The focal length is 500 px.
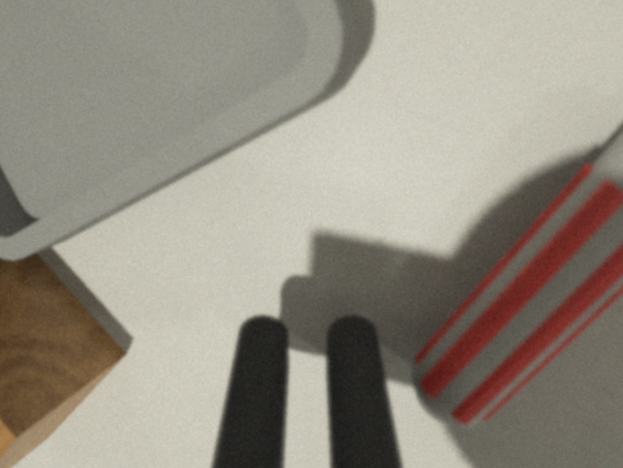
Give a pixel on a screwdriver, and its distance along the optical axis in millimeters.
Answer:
[565, 270], 73 millimeters

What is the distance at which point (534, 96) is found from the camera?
8.0cm

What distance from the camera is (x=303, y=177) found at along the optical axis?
0.10 meters

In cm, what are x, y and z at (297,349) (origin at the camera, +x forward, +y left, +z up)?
(11.2, 0.3, -2.6)

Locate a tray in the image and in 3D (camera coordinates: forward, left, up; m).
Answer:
(111, 56), at (0.102, 0.042, 0.037)

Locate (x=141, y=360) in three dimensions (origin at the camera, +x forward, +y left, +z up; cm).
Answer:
(13.0, 4.4, -3.3)

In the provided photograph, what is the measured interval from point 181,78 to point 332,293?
5.3 cm

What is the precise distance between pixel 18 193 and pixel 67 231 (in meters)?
0.03

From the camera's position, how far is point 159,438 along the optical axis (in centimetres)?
13.7

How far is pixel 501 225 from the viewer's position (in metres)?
0.09

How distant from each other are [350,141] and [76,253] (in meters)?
0.08

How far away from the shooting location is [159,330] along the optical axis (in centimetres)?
12.5

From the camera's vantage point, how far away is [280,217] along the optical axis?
10.3 centimetres

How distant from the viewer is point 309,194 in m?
0.10

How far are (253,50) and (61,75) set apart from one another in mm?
48

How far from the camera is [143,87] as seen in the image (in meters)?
0.10
